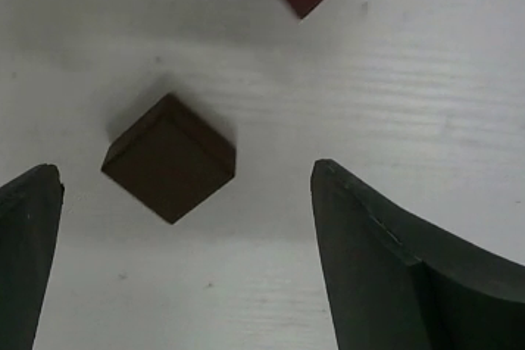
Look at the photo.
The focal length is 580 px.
Suppose a half-photo thumbnail must include the dark brown cube @ 169,159. Which half, right or left, should it show?
a) right
b) left
b
If you swept your gaze across the photo from one side edge to the other, which edge, right or left, should you start from to reach the dark brown cube @ 169,159 as early as possible?
a) right
b) left
b
